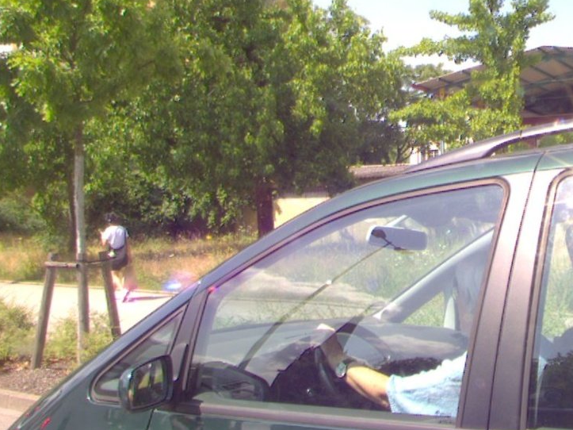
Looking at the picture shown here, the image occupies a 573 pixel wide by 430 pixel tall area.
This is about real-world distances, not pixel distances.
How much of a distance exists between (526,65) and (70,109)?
35.3ft

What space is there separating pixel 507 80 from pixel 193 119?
7804 millimetres

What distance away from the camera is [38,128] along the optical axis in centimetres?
845

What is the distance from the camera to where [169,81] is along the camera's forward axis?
892 cm

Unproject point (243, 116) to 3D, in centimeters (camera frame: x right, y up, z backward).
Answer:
(-96, 232, -1956)

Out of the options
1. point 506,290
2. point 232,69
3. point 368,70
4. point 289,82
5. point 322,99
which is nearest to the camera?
point 506,290

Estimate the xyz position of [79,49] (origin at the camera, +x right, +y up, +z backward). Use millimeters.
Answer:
(-2136, 1685, -8796)

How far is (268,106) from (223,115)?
1.17m

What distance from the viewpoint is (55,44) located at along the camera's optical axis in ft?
27.3

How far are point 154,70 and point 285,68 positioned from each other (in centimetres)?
1392

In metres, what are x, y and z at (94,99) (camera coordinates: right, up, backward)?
(-1.92, 1.13, -8.48)

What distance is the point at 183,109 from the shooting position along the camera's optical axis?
20.0 metres

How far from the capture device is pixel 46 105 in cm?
772

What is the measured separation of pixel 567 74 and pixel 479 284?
160 feet

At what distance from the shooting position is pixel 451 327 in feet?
10.8

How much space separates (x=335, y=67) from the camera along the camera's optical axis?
1821 centimetres

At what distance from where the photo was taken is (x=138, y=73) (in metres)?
8.56

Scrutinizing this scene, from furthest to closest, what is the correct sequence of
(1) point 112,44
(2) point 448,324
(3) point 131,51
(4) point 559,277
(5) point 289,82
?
(5) point 289,82 → (3) point 131,51 → (1) point 112,44 → (2) point 448,324 → (4) point 559,277

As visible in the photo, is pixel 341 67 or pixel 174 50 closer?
pixel 174 50

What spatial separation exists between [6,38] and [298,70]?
12644 millimetres

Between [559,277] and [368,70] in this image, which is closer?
[559,277]

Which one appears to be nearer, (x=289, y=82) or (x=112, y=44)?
(x=112, y=44)

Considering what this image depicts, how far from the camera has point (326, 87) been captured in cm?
1885
